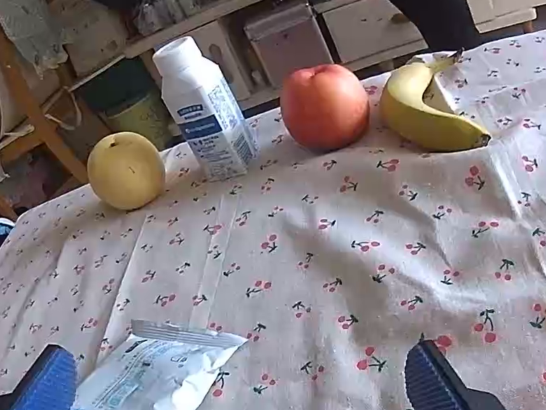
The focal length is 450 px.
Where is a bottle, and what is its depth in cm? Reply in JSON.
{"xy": [199, 99], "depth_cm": 37.1}
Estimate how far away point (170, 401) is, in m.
0.228
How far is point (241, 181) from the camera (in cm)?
40.7
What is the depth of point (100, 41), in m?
1.480
